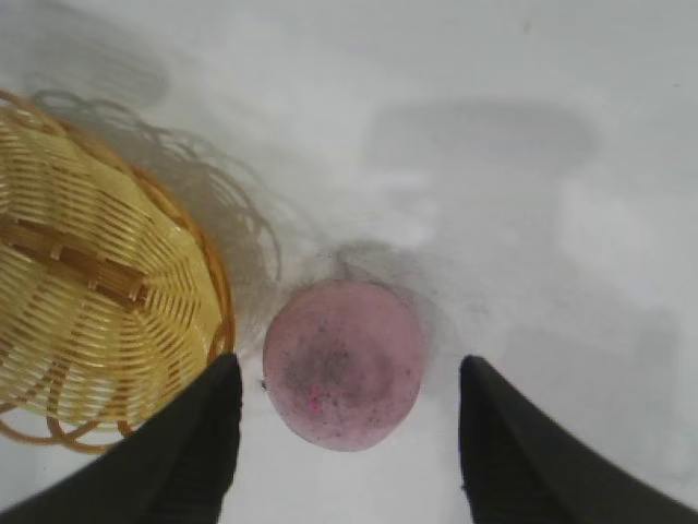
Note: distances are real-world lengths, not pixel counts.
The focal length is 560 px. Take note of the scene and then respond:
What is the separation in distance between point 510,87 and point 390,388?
123 millimetres

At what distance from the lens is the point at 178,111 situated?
9.67 inches

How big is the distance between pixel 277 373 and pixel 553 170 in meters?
0.130

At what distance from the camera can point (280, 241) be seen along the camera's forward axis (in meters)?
0.241

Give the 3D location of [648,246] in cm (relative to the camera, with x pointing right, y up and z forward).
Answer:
(11.1, 0.2, 21.2)

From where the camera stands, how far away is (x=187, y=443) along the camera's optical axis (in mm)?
86

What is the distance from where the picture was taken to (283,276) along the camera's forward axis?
24.2cm

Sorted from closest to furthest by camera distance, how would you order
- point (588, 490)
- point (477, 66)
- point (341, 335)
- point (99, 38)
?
point (588, 490), point (341, 335), point (477, 66), point (99, 38)

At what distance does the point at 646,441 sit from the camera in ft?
0.713

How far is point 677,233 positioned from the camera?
0.210 m

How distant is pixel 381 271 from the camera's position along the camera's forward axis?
9.16 inches

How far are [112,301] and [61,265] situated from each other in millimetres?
28

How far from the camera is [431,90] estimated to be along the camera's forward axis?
22.4cm

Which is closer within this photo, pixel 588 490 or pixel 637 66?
pixel 588 490

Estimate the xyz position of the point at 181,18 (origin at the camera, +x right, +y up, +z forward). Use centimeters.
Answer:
(-7.4, 10.0, 24.3)

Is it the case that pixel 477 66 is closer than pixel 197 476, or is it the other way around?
pixel 197 476

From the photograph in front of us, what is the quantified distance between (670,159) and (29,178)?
0.258m

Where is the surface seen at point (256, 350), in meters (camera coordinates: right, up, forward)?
(-0.042, -0.044, 0.247)

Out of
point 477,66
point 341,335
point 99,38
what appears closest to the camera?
point 341,335

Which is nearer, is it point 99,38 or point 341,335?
point 341,335

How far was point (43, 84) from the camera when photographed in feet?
0.843

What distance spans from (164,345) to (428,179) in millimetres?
128
